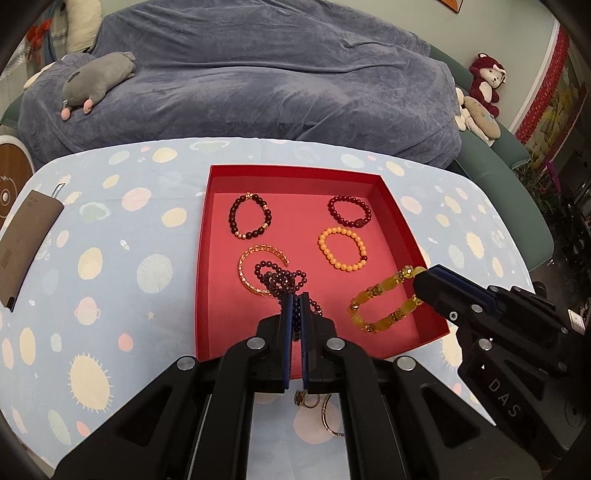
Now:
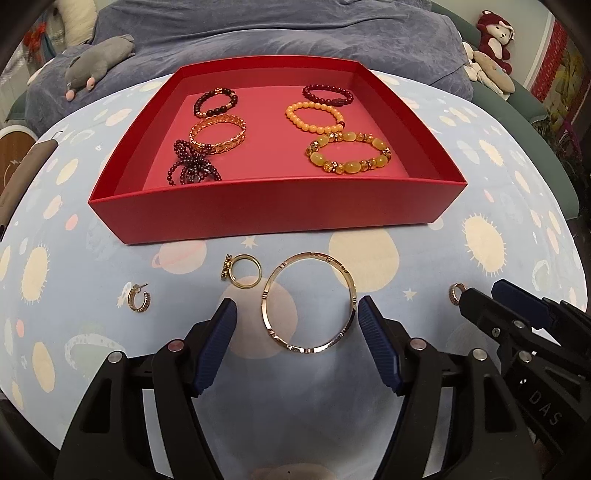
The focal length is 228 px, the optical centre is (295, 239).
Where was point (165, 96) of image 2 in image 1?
[205, 217]
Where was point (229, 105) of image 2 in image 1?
[265, 226]
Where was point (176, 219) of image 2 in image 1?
hidden
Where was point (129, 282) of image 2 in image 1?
hidden
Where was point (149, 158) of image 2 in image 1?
[205, 295]
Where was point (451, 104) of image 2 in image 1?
[446, 190]
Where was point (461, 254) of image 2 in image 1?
[437, 360]
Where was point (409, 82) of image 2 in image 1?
[412, 168]
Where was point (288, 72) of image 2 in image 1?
[316, 183]
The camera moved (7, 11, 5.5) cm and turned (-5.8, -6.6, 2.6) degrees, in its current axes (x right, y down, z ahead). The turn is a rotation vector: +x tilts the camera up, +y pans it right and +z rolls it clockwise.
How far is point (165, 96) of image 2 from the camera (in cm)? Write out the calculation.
In image 1: (205, 217)
Lens distortion: too large to triangulate
Estimated depth ~ 17.9 cm
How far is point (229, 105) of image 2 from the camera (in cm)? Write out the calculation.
In image 1: (265, 226)
Lens distortion: too large to triangulate
Estimated depth ~ 22.0 cm
